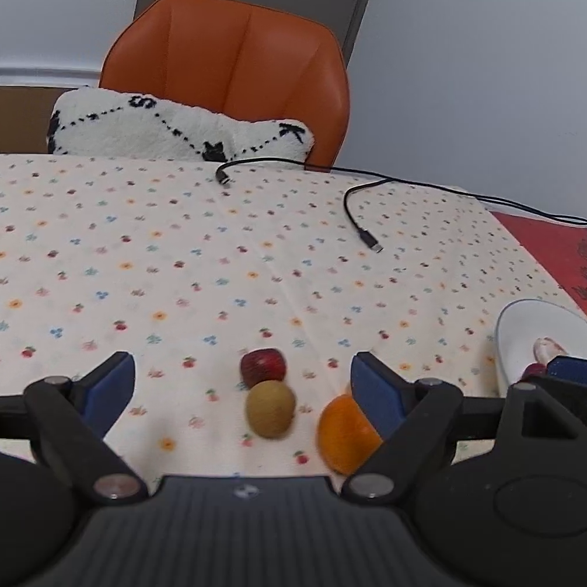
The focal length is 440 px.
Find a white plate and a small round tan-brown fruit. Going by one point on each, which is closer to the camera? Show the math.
White plate: pixel (526, 320), depth ≈ 30.1 cm
Small round tan-brown fruit: pixel (270, 399), depth ≈ 19.9 cm
Comparison: 19.9 < 30.1
Closer to the camera: small round tan-brown fruit
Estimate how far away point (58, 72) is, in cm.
137.1
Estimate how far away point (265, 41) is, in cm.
79.1
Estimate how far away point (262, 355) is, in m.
0.22
